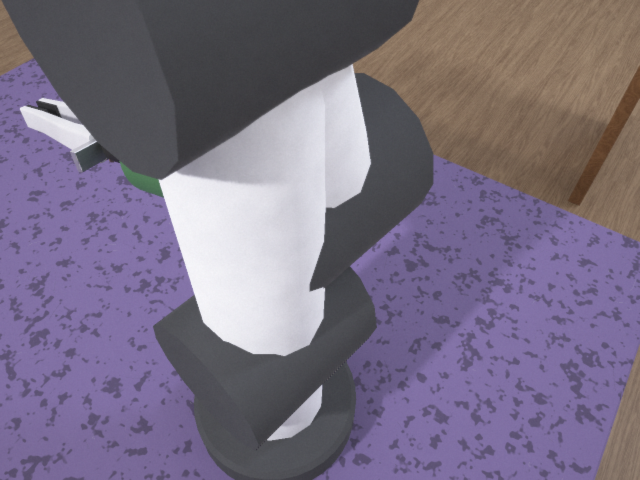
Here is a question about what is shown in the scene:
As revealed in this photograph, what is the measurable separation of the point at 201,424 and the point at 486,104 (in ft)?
5.340

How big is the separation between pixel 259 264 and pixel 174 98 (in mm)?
119

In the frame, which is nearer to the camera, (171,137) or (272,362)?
(171,137)

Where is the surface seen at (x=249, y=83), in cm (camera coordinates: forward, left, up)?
(15.0, 2.0, 4.4)

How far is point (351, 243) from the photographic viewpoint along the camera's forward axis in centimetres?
28.8

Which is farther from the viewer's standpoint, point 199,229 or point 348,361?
point 348,361

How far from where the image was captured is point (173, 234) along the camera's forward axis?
0.581 m

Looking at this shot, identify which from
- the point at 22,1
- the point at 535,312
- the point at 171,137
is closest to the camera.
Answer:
the point at 171,137

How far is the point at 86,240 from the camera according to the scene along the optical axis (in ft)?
1.885

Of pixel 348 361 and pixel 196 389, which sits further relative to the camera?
pixel 348 361

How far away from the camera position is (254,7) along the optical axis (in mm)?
137

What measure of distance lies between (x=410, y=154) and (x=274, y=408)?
0.539ft

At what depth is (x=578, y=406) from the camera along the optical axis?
46.3 cm

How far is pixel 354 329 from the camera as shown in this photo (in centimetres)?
34.0

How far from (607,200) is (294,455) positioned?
4.624 ft

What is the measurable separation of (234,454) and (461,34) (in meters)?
2.014

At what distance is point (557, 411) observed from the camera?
46.0 cm

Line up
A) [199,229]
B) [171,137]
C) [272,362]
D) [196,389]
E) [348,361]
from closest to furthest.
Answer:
[171,137]
[199,229]
[272,362]
[196,389]
[348,361]

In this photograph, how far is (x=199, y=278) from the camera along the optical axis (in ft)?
0.860

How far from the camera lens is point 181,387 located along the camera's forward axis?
1.542 feet

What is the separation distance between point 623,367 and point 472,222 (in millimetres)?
204

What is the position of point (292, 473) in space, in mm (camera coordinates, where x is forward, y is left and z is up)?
(394, 20, -171)

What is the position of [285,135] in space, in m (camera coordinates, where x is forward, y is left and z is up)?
(0.194, 0.012, 0.038)
